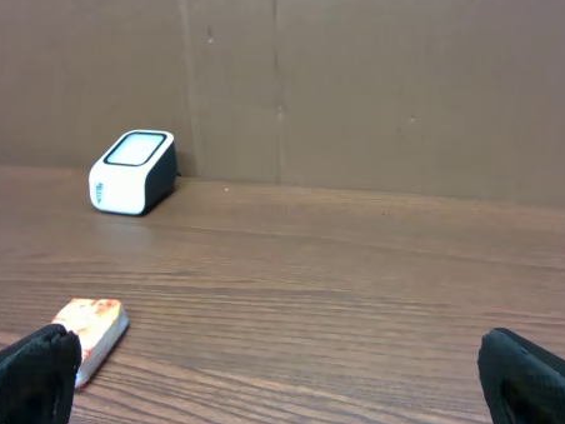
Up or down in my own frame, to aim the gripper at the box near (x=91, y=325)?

Shift down.

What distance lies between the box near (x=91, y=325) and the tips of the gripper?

About 290 millimetres straight-line.

